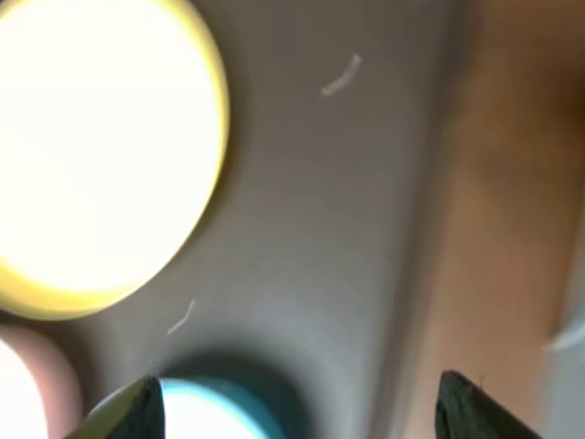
<question>what's the real distance the spot at [412, 8] to the spot at [406, 75]
Use centimeters. Roughly is fine. Use a full sentence.</question>
<answer>The Euclidean distance from the spot at [412, 8] to the spot at [406, 75] measures 4 cm.</answer>
<question>what's the real distance the spot at [71, 177] to the spot at [26, 14]
Use centimeters. Roughly is fine. Use a full sentence.</question>
<answer>The Euclidean distance from the spot at [71, 177] to the spot at [26, 14] measures 10 cm.</answer>
<question>what's the real distance the spot at [91, 275] to the spot at [258, 11]
Use centimeters. Roughly is fine. Use a full sentence.</question>
<answer>The Euclidean distance from the spot at [91, 275] to the spot at [258, 11] measures 18 cm.</answer>
<question>Report the depth value at the spot at [71, 177]. Use centimeters. Roughly is fine. Use a full sentence.</question>
<answer>From the viewpoint of this photo, the spot at [71, 177] is 30 cm away.</answer>
<question>Checking: how far is the spot at [412, 8] from my camera right now? Use centimeters. Roughly is fine. Use a full sentence.</question>
<answer>As far as I can tell, the spot at [412, 8] is 26 cm from the camera.</answer>
<question>Need the farther of the spot at [406, 75] and the spot at [26, 14] from the camera. Use a full sentence.</question>
<answer>From the camera's viewpoint, the farther of the spot at [406, 75] and the spot at [26, 14] is the spot at [26, 14].</answer>
<question>Please tell me the depth of the spot at [91, 275] as seen from the camera. Use centimeters. Roughly is fine. Use a full sentence.</question>
<answer>Seen from the camera, the spot at [91, 275] lies at a depth of 29 cm.</answer>
<question>From this vantage point, how far off is the spot at [258, 11]? Use centimeters. Roughly is fine. Use a full sentence.</question>
<answer>The z-distance from the camera to the spot at [258, 11] is 28 cm.</answer>
